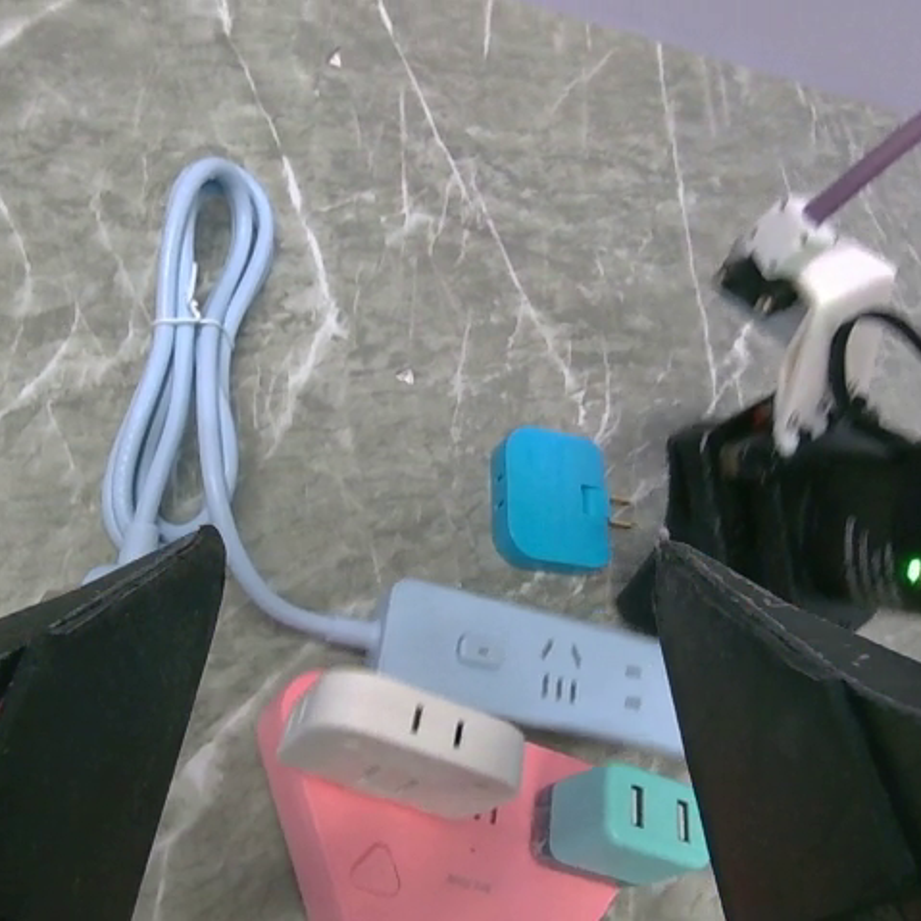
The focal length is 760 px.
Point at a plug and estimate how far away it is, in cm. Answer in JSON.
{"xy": [547, 498], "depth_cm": 33.9}
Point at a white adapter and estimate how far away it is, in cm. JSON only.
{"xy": [404, 743], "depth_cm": 20.5}
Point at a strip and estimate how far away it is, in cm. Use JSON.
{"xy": [537, 664], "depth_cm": 28.0}
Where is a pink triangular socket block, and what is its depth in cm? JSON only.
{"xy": [414, 864], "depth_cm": 23.4}
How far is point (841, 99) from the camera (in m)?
0.676
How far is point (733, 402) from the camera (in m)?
0.447
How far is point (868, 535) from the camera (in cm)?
23.9
